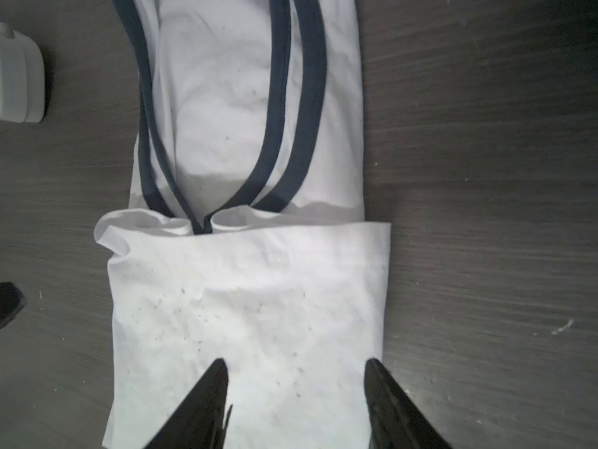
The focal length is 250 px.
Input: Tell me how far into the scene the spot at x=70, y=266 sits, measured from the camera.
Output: 31.7 cm
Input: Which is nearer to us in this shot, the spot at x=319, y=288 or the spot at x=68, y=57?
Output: The spot at x=319, y=288
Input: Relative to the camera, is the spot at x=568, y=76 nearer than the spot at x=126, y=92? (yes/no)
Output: Yes
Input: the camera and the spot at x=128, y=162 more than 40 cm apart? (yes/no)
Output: No
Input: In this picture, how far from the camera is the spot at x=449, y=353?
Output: 15.7 cm
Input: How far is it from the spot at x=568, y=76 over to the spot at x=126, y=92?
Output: 34.2 cm
